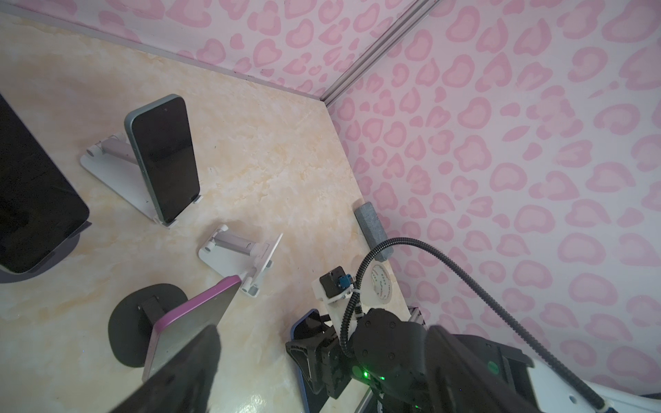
Measured only along the gripper's pointing direction, how far away from the fingertips is the white stand at pixel (221, 253)?
Answer:
approx. 0.230 metres
Is the white stand at pixel (221, 253) left or right of the gripper, and by how much?
Answer:
left: 0.159 metres
You're looking through the wrist camera. How would you move to aim straight at the phone at pixel (157, 126)?
Answer:
left: 0.173 metres, then up: 0.048 metres
